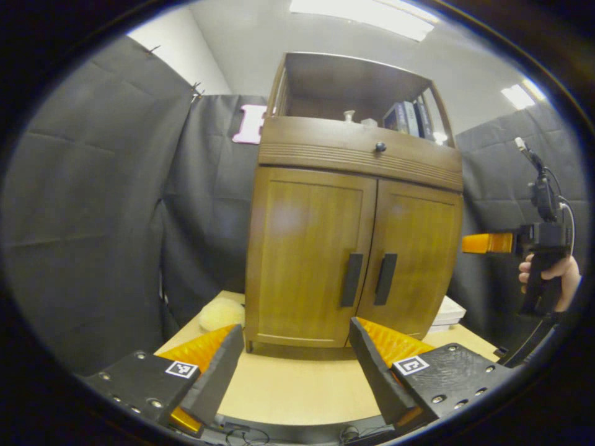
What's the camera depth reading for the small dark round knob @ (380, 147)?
About 0.313 m
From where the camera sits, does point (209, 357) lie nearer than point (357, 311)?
Yes
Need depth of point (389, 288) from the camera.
About 0.322 m
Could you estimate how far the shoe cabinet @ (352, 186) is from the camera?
About 0.325 m
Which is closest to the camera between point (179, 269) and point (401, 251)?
Point (401, 251)
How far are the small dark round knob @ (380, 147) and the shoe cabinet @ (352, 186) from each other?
About 0.103 m
